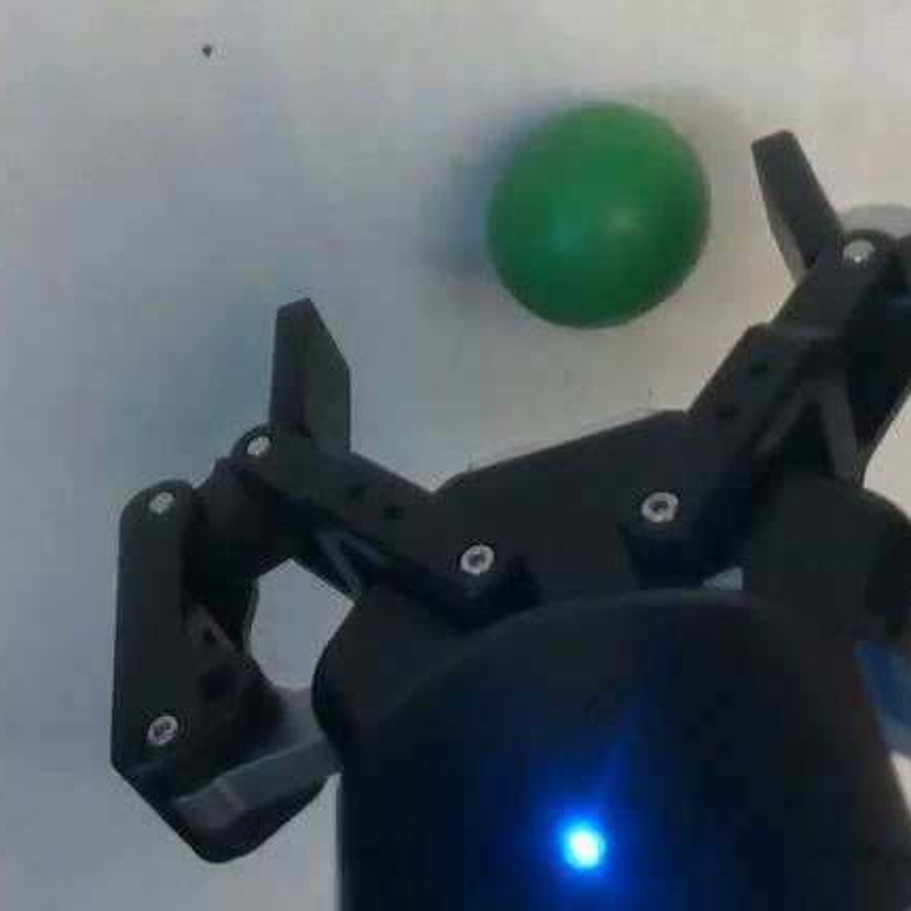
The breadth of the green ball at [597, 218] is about 1.7 in.
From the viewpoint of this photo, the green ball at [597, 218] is 9.4 in away.
